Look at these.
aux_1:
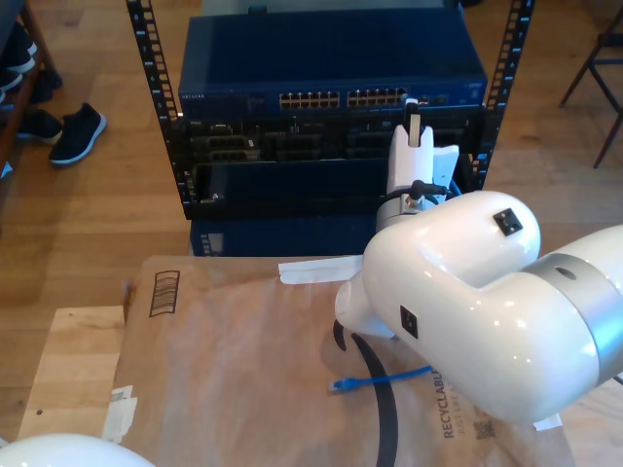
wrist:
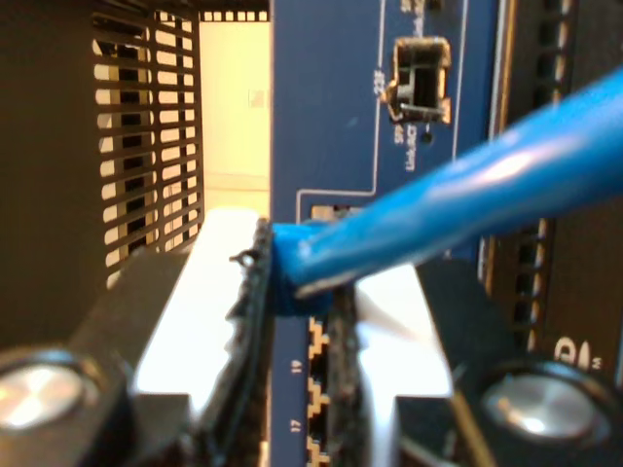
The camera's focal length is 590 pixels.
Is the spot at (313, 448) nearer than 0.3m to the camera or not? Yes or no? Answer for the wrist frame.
yes
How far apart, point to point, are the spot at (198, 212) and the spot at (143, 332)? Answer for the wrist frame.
The straight-line distance between the spot at (198, 212) and the spot at (143, 332) is 0.455m.
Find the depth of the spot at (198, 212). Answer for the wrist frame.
The spot at (198, 212) lies at roughly 0.519m from the camera.
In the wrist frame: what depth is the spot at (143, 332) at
The spot at (143, 332) lies at roughly 0.073m from the camera.
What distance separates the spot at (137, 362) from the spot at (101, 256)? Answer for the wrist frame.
The distance of the spot at (137, 362) from the spot at (101, 256) is about 0.307m.
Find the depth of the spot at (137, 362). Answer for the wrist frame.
From the lens, the spot at (137, 362) is about 0.067m away.
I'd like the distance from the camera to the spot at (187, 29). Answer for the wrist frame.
The z-distance from the camera to the spot at (187, 29) is 0.477m.
